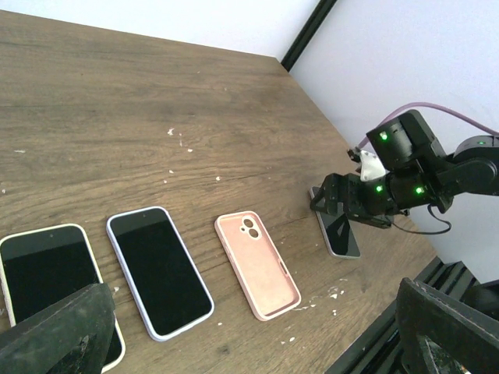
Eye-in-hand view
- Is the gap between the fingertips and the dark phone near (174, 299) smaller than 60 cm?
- Yes.
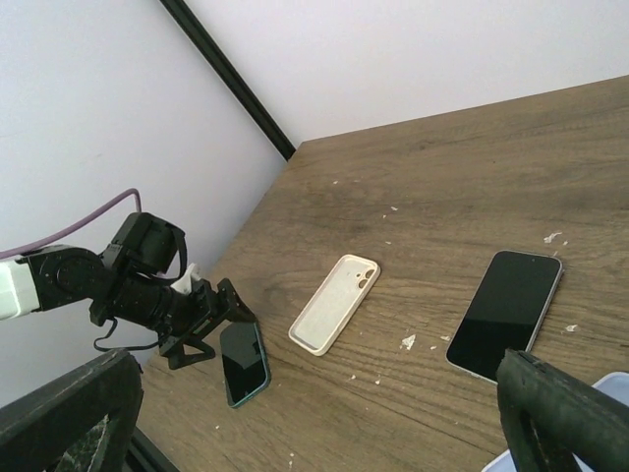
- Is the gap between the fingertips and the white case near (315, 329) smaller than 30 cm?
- No.
